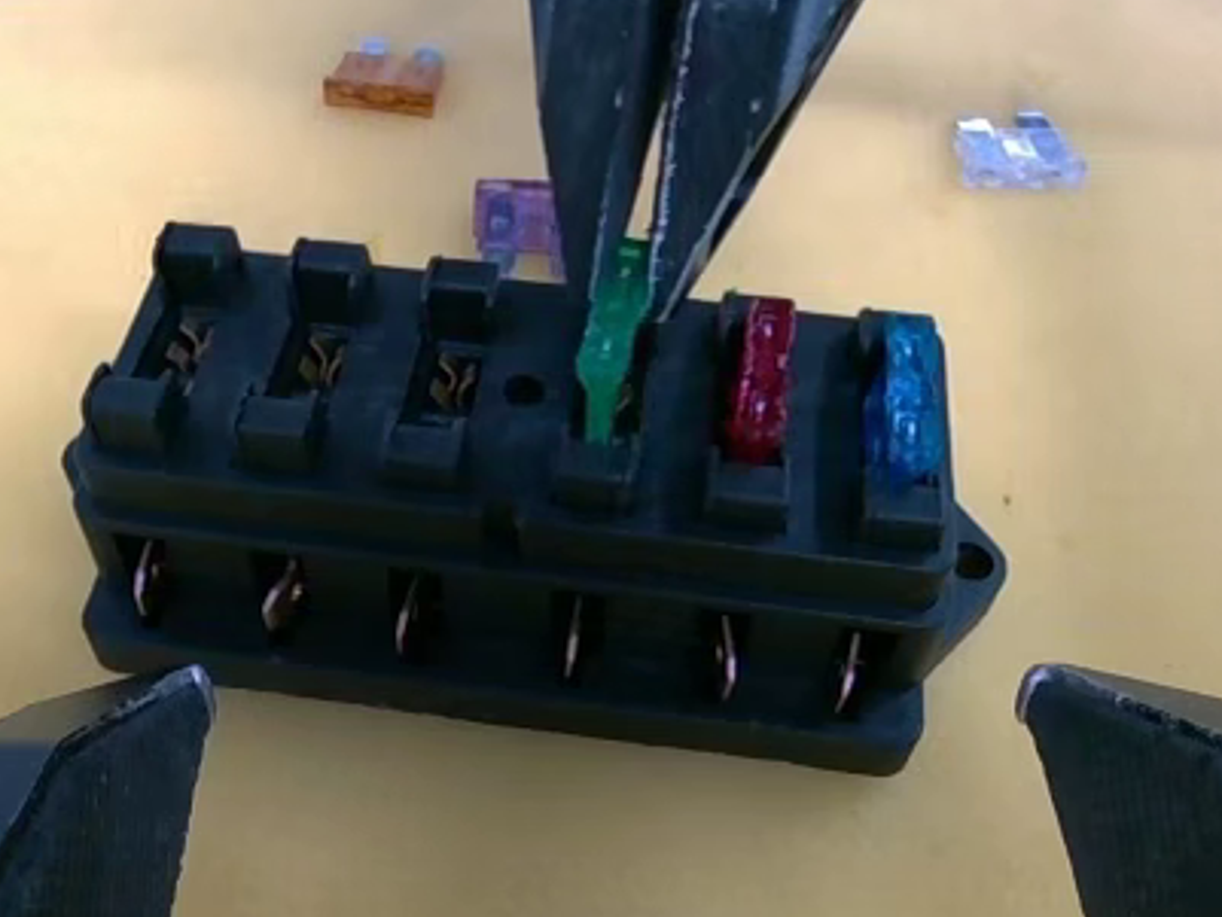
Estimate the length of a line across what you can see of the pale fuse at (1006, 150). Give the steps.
True span ≈ 2.1 cm
Edge pixels: (955, 150), (1074, 150)
Span in pixels = 1074 − 955 = 119 px
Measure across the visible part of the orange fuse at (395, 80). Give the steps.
True span ≈ 2.0 cm
Edge pixels: (331, 73), (440, 85)
Span in pixels = √((440 − 331)² + (85 − 73)²) = 110 px
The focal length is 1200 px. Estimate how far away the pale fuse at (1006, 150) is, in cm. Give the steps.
Depth = focal length × true span / span in pixels = 1200 × 2.1 / 119 = 21.2 cm
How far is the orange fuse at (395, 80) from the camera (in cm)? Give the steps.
Depth = focal length × true span / span in pixels = 1200 × 2.0 / 110 = 21.8 cm
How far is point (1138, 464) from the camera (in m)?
0.169
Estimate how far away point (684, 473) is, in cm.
13.1
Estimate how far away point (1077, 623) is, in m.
0.154
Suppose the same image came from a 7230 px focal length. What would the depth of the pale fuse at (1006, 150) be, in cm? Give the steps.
Depth = focal length × true span / span in pixels = 7230 × 2.1 / 119 = 127.6 cm
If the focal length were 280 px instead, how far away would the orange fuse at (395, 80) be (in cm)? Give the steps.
Depth = focal length × true span / span in pixels = 280 × 2.0 / 110 = 5.1 cm
